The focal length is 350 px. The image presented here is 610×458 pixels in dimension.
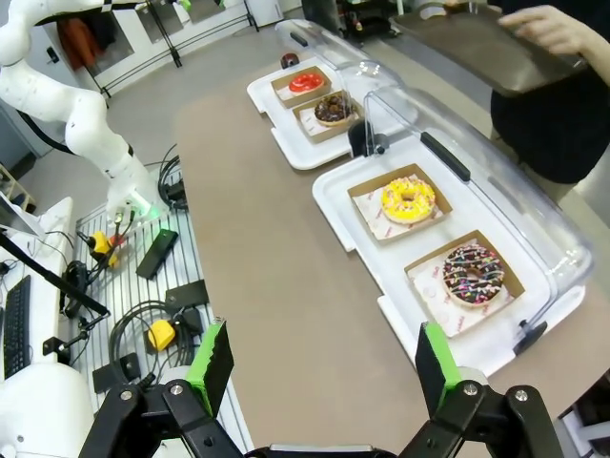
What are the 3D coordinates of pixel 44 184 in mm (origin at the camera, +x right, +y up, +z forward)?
(-2786, 560, 2900)

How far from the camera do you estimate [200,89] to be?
9.585 ft

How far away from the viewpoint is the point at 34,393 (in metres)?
0.276

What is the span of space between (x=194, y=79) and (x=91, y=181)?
1426 millimetres

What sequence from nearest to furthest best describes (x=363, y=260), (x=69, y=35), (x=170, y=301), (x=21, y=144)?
(x=363, y=260)
(x=170, y=301)
(x=69, y=35)
(x=21, y=144)

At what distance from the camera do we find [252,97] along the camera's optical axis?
903 mm

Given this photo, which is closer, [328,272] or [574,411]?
[328,272]

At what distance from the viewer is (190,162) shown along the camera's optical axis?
2.772 ft

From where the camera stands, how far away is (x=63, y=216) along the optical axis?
3.373ft

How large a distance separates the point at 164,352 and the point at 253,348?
310mm

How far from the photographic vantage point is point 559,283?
292 mm

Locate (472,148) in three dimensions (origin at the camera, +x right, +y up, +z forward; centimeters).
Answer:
(21.8, 11.6, 40.6)

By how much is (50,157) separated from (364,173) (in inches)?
164.03

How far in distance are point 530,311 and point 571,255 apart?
0.157 meters

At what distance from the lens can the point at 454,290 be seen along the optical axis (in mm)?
458

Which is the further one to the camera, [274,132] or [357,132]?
[274,132]

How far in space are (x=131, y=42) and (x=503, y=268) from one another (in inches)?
172.41

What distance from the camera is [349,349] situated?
0.487m

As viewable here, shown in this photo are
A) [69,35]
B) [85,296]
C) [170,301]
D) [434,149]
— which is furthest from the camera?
[69,35]

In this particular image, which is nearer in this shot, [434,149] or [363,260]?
[434,149]

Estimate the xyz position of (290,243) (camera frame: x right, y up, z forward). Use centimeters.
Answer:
(-2.8, -1.2, 62.1)

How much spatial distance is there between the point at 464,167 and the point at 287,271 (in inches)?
13.42

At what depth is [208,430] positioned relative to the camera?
79 millimetres
